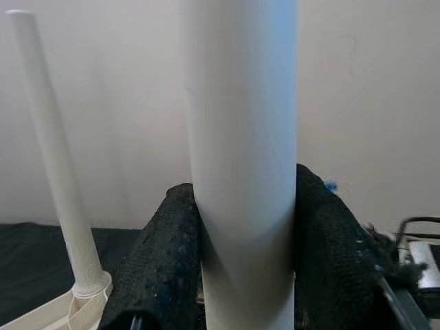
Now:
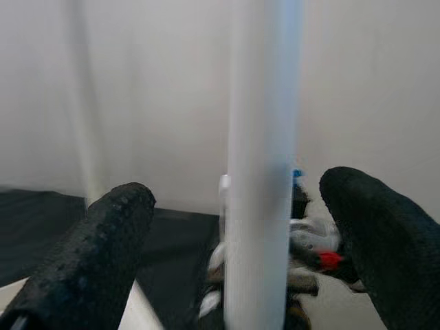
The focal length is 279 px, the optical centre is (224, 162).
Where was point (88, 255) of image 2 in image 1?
on the gripper
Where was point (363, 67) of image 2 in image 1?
[341, 66]
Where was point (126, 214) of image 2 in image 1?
on the gripper
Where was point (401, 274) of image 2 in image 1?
on the gripper
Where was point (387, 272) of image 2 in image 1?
on the gripper
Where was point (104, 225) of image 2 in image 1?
on the gripper
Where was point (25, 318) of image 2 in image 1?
on the gripper
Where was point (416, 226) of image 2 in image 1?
on the gripper
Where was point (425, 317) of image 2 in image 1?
on the gripper
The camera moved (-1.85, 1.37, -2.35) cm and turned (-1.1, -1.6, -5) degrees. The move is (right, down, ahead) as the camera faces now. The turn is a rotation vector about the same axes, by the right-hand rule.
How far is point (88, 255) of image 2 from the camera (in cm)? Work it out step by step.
Same point in image 1: it moves with the camera, so can't triangulate
Estimated depth ≈ 5.9 cm
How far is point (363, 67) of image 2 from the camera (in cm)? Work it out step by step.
Same point in image 1: (341, 66)
Lens distortion: small
With the camera's turn undone = (341, 66) rotated by (1.1, 1.6, 5) degrees = (359, 70)
Disparity in x = 359 − 363 = -4 px, too small to triangulate
Estimated depth ≈ 52.1 cm
